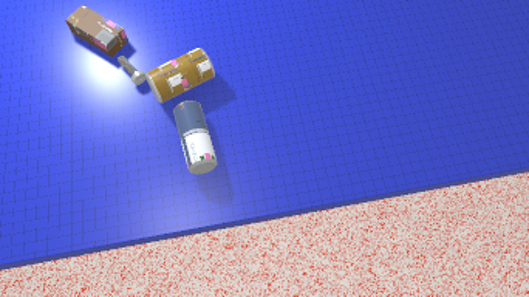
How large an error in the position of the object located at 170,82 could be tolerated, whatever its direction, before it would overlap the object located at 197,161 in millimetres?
29
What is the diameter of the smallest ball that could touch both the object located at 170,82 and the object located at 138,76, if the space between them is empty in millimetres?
15
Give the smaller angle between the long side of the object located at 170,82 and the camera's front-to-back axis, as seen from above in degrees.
60
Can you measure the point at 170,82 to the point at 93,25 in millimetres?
231
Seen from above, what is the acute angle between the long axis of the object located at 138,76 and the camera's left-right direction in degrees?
47
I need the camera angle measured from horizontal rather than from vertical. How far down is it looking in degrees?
65
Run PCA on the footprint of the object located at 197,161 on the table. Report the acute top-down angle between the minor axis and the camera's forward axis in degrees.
73
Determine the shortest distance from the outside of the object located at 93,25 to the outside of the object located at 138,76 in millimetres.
25
